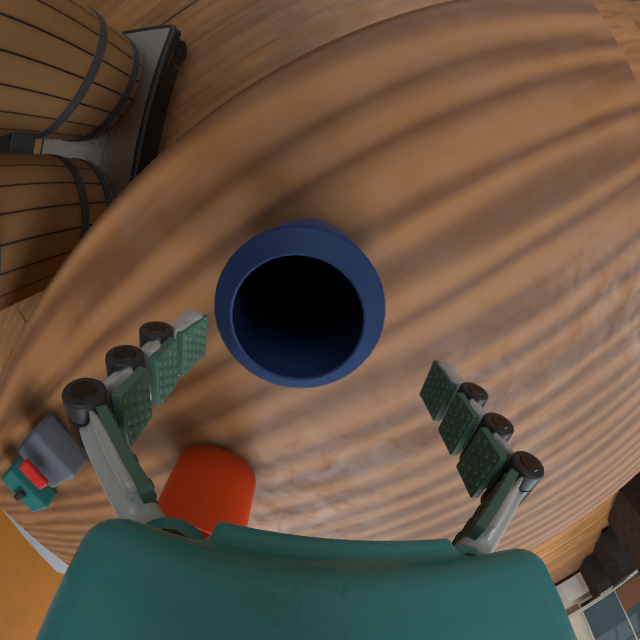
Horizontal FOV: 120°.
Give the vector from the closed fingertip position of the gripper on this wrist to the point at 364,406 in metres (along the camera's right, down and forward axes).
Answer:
(0.039, 0.057, 0.109)

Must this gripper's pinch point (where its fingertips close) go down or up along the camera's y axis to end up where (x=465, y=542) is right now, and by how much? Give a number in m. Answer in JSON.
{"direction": "down", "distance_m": 0.039}

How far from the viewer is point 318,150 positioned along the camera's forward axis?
0.18m

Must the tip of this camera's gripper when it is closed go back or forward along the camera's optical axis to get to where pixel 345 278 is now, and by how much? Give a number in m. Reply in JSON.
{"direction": "forward", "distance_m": 0.064}

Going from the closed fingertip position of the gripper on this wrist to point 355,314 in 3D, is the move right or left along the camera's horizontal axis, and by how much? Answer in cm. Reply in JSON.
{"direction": "right", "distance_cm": 2.3}

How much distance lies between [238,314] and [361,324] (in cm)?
7.0

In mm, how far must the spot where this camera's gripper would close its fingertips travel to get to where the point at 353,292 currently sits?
81

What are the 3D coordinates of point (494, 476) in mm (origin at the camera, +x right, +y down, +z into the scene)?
(62, 55, 86)

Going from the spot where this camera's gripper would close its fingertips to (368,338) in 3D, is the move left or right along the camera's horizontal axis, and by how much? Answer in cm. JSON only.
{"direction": "right", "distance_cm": 2.2}

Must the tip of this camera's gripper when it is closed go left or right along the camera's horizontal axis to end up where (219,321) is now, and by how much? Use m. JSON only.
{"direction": "left", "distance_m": 0.046}

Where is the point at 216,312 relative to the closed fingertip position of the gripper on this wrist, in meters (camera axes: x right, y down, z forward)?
(-0.047, -0.022, -0.013)

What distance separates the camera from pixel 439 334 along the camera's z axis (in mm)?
232

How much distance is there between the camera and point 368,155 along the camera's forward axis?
0.18 m

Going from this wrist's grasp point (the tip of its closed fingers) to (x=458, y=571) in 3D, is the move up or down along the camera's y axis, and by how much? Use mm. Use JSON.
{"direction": "down", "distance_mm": 22}

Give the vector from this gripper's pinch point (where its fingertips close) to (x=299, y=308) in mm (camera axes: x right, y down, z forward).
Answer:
(-14, -27, 72)

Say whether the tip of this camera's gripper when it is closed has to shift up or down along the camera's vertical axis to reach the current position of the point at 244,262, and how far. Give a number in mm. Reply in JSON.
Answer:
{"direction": "up", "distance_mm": 42}

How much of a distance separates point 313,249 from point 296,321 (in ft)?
0.36

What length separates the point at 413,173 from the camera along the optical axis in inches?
7.42

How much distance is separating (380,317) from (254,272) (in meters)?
0.11

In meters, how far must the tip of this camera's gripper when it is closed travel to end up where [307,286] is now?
0.08
